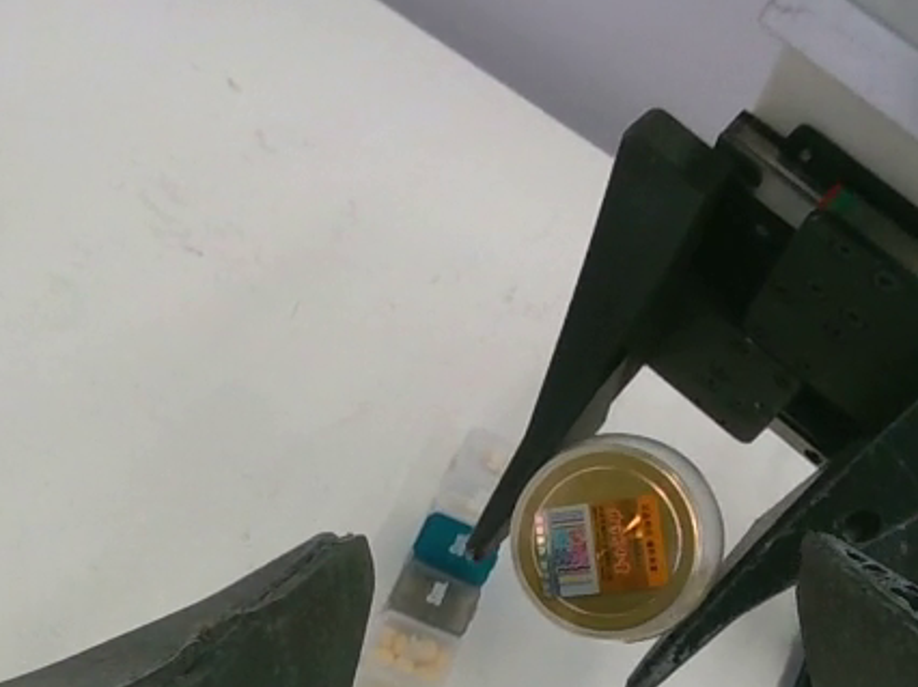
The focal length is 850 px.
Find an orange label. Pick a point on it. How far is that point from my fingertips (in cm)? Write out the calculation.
Where the fingertips would meet: at (578, 550), depth: about 14.9 cm
Orange label: at (632, 556), depth: about 17.0 cm
Ahead = object depth - fingertip depth = 17.0 - 14.9 = 2.1 cm
Right of the fingertips: about 1.1 cm
Down from the fingertips: about 0.4 cm
Straight-line distance = sqrt(ahead^2 + right^2 + down^2) = sqrt(2.1^2 + 1.1^2 + 0.4^2) = 2.4 cm
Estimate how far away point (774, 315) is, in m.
0.194
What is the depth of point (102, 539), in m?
0.386
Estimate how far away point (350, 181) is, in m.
0.550
